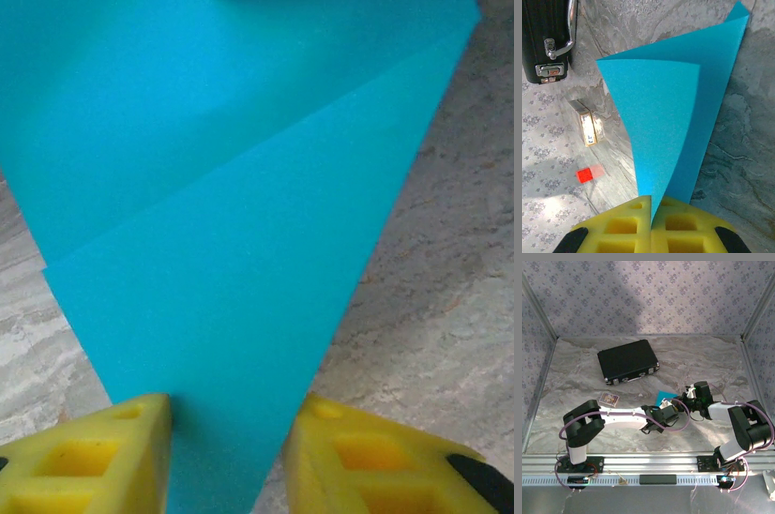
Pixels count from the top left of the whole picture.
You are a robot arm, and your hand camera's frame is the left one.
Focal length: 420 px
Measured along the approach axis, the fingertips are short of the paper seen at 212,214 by 13 mm.
